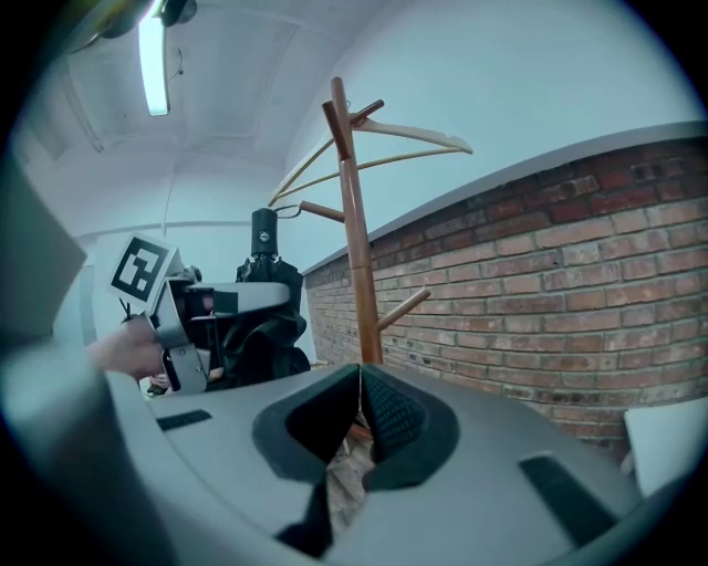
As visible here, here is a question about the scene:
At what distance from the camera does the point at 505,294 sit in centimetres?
40.5

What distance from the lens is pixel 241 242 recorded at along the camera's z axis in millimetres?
1673

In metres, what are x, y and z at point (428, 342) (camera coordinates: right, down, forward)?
(0.294, 0.254, 0.641)

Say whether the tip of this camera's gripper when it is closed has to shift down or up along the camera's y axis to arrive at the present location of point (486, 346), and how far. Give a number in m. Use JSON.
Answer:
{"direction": "down", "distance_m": 0.163}

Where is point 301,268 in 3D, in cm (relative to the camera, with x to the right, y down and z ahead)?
(-51.9, -12.0, 148.9)

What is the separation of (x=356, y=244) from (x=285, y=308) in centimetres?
13.1

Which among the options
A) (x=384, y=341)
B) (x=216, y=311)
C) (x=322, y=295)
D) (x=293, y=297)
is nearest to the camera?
(x=216, y=311)

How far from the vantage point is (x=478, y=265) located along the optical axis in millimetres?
468

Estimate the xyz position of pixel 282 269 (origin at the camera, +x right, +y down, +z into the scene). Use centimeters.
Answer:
(-8.4, -1.3, 17.8)

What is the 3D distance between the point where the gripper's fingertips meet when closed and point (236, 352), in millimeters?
116

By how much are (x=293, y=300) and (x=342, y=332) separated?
1129 millimetres

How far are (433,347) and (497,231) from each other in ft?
1.60

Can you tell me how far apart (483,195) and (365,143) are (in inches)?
22.64

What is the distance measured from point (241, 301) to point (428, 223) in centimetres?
65.0

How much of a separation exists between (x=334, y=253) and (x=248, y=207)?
161.5cm

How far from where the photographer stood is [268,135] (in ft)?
5.03

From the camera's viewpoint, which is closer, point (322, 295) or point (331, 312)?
point (331, 312)

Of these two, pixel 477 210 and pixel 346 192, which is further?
pixel 477 210

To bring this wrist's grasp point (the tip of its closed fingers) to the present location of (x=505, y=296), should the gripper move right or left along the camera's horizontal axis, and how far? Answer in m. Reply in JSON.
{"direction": "right", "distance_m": 0.448}

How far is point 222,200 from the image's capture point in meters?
1.57

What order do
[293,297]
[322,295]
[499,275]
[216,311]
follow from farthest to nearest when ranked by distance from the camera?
[322,295]
[499,275]
[293,297]
[216,311]

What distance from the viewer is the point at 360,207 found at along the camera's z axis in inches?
9.55

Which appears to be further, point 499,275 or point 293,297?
point 499,275

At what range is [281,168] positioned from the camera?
6.673 feet

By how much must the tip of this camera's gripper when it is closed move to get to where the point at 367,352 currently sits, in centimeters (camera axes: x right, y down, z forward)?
(2.2, 5.1, 12.6)

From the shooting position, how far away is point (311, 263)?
4.168ft

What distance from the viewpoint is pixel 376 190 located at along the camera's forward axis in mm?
630
